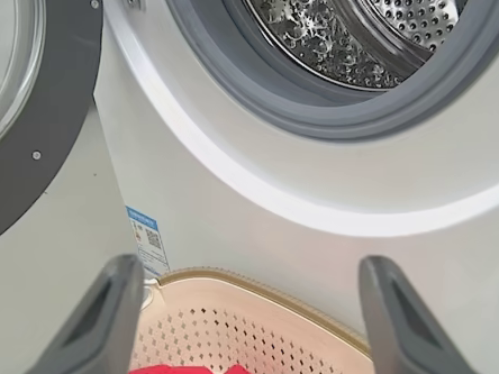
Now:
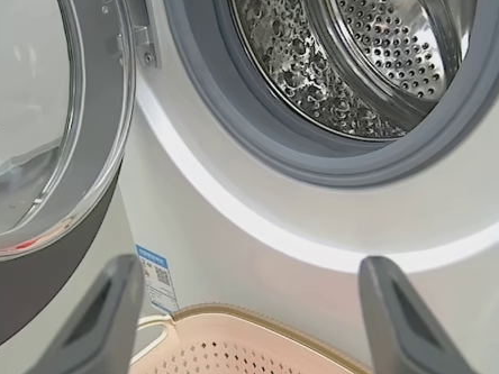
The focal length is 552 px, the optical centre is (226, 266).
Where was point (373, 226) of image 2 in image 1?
[373, 183]
